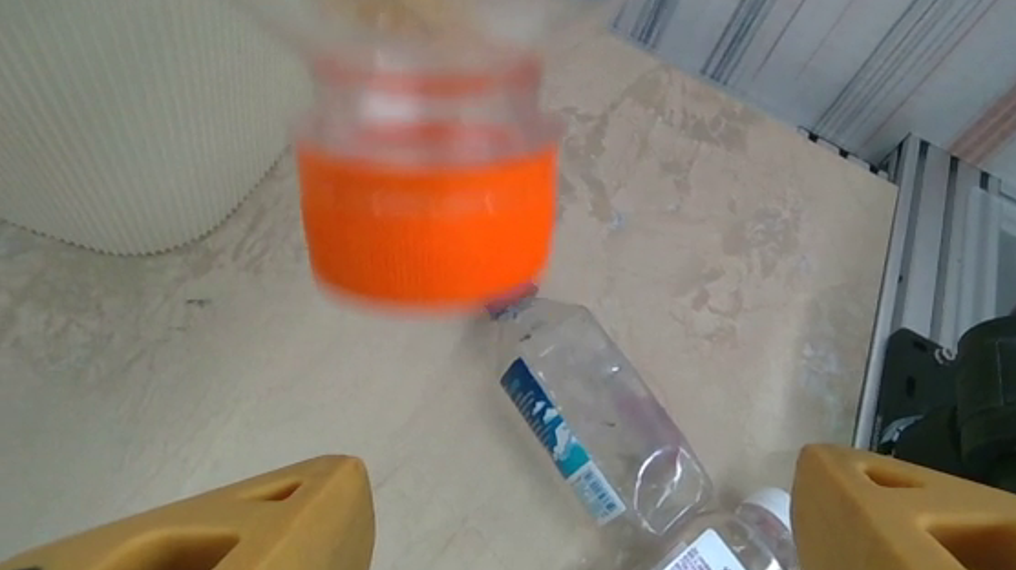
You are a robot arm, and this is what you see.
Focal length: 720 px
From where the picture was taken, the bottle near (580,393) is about 35.7 centimetres away.
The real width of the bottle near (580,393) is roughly 5.9 centimetres.
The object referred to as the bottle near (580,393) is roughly 13.8 centimetres long.
